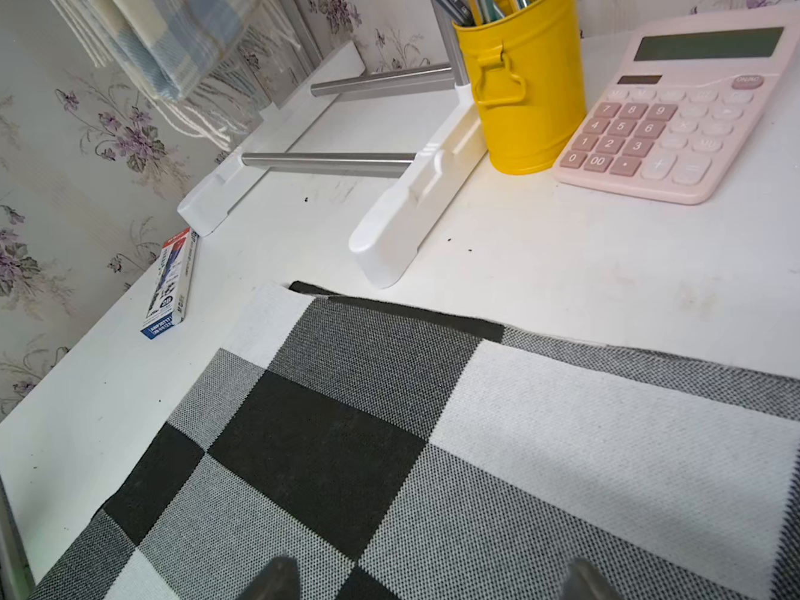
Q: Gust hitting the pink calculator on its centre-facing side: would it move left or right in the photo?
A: Right.
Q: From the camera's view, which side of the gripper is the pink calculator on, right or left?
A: Right.
